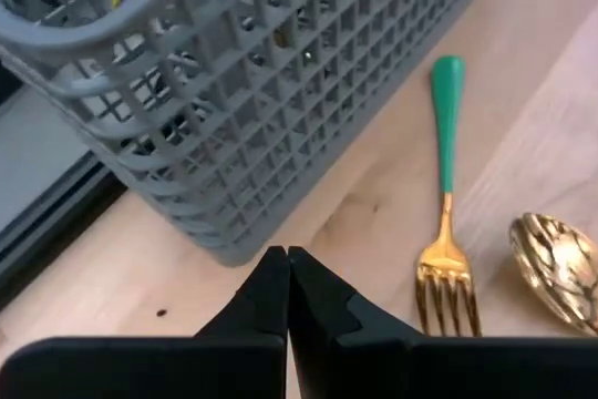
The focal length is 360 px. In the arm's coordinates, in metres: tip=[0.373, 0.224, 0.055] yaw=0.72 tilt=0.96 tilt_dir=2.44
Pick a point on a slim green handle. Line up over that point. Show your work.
Slim green handle: at (449, 67)
Going straight down, the gripper lands at: (310, 323)
Gap right in the image ≈ 0.097 m
Gap up in the image ≈ 0.141 m
Image right, in the arm's axes = (cos(yaw), sin(yaw)) = (cos(0.72), sin(0.72)) = (0.752, 0.659)
Image up, in the arm's axes = (-sin(yaw), cos(yaw)) = (-0.659, 0.752)
Move = gap right × image right + gap up × image up = 0.097 × (0.752, 0.659) + 0.141 × (-0.659, 0.752) = (-0.020, 0.170) m
Goal = tip + move = (0.373, 0.224) + (-0.020, 0.170) = (0.353, 0.394) m
Length of the move = √((-0.020)² + 0.170²) = 0.171 m
Lined up already (within 0.02 m)? 0.171 ≥ 0.02, so no
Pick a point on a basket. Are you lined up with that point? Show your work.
Basket: at (217, 93)
Going straight down, the gripper lands at: (310, 323)
Gap right in the image ≈ -0.017 m
Gap up in the image ≈ 0.046 m
Image right, in the arm's axes = (cos(yaw), sin(yaw)) = (cos(0.72), sin(0.72)) = (0.752, 0.659)
Image up, in the arm's axes = (-sin(yaw), cos(yaw)) = (-0.659, 0.752)
Move = gap right × image right + gap up × image up = -0.017 × (0.752, 0.659) + 0.046 × (-0.659, 0.752) = (-0.043, 0.023) m
Goal = tip + move = (0.373, 0.224) + (-0.043, 0.023) = (0.330, 0.247) m
Length of the move = √((-0.043)² + 0.023²) = 0.049 m
Lined up (within 0.02 m)? 0.049 ≥ 0.02, so no
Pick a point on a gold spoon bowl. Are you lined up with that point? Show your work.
Gold spoon bowl: at (562, 261)
Going straight down, the gripper lands at: (310, 323)
Gap right in the image ≈ 0.106 m
Gap up in the image ≈ 0.016 m
Image right, in the arm's axes = (cos(yaw), sin(yaw)) = (cos(0.72), sin(0.72)) = (0.752, 0.659)
Image up, in the arm's axes = (-sin(yaw), cos(yaw)) = (-0.659, 0.752)
Move = gap right × image right + gap up × image up = 0.106 × (0.752, 0.659) + 0.016 × (-0.659, 0.752) = (0.069, 0.082) m
Goal = tip + move = (0.373, 0.224) + (0.069, 0.082) = (0.442, 0.306) m
Length of the move = √(0.069² + 0.082²) = 0.107 m
Lined up (within 0.02 m)? 0.107 ≥ 0.02, so no
